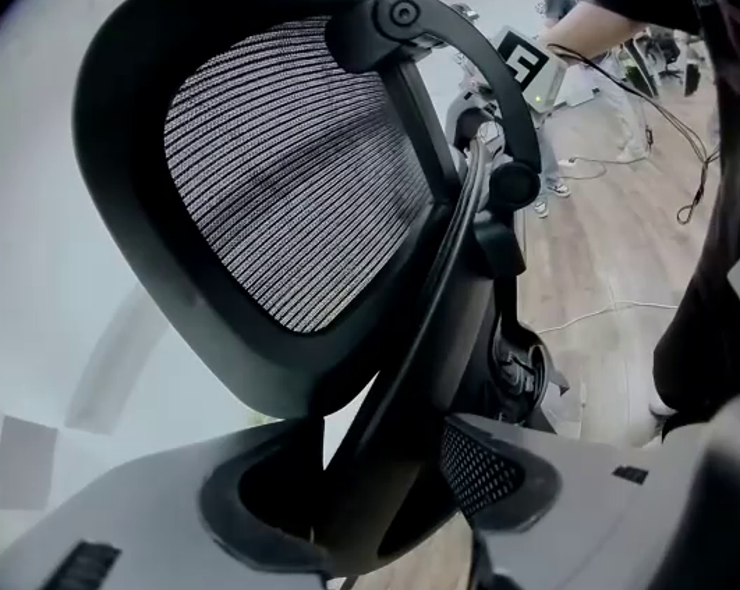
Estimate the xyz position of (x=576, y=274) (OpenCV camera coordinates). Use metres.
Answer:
(1.162, -0.134, 0.887)

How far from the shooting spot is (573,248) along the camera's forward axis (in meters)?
0.979

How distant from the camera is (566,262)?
38.31 inches

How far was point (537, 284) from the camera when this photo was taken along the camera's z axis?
1052mm

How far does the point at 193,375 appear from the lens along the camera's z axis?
70.4cm

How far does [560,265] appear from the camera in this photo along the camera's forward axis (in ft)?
3.260

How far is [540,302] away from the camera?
979mm

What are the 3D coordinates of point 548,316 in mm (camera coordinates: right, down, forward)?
(944, 103, 898)

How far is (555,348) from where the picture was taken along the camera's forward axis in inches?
31.19

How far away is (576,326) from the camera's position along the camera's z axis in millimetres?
765

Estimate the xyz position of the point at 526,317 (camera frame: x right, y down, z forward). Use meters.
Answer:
(0.866, 0.119, 0.991)

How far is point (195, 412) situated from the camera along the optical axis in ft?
2.200
